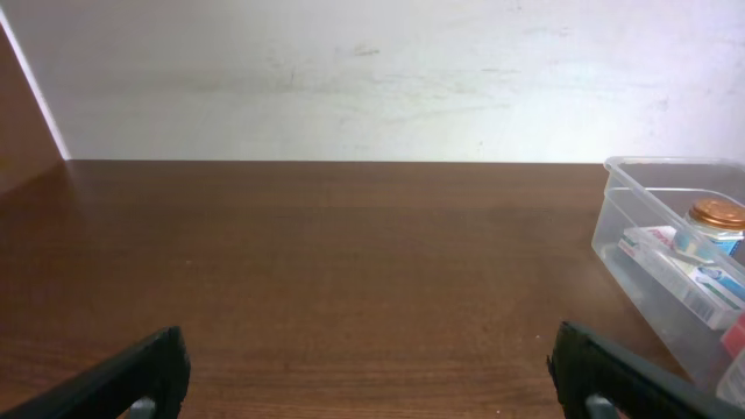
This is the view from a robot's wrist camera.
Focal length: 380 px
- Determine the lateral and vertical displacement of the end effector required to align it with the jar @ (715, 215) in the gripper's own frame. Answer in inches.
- 11.8 inches to the right / 3.0 inches down
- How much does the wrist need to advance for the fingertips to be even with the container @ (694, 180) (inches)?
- 11.3 inches
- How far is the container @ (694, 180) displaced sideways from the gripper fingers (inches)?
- 12.9 inches to the right
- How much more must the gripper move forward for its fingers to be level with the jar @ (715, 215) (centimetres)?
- 22.1 centimetres
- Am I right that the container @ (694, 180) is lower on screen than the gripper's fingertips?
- no
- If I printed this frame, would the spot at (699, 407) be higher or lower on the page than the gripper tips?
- lower
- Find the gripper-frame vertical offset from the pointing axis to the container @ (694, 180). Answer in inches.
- 2.7 inches down
